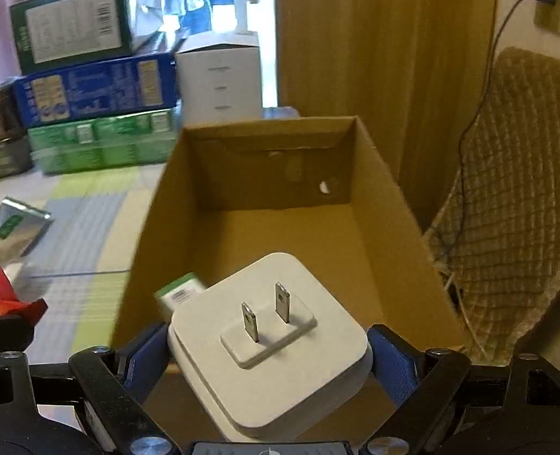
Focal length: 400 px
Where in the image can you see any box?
(270,205)
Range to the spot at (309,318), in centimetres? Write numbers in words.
Twelve centimetres.
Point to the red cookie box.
Not in frame.
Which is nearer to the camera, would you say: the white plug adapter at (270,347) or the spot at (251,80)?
The white plug adapter at (270,347).
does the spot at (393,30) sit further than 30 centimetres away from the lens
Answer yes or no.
Yes.
